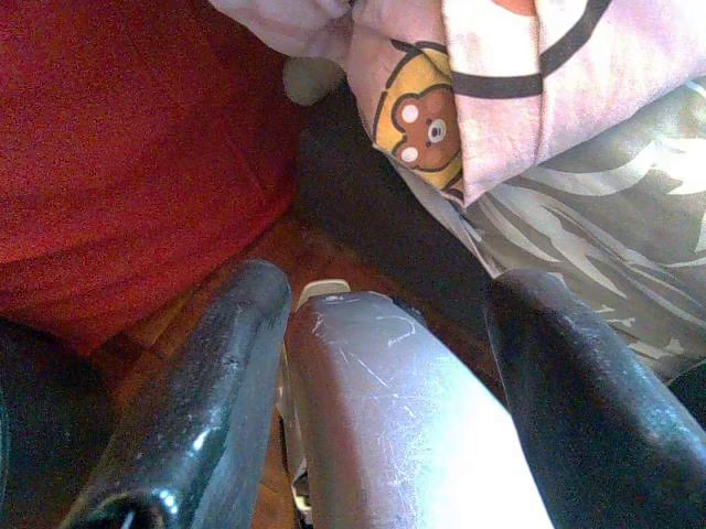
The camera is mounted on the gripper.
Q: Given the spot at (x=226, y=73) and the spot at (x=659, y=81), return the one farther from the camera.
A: The more distant is the spot at (x=226, y=73).
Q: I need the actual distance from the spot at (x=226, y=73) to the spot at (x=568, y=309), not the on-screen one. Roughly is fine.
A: About 407 mm.
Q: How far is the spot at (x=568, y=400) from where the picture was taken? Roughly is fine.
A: 69 mm or so.
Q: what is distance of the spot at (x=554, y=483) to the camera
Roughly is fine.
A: That's 73 mm.
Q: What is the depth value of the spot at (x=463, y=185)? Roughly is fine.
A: It's roughly 255 mm from the lens.
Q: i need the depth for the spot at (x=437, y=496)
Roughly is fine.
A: 110 mm or so.
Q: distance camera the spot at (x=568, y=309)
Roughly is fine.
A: Roughly 78 mm.
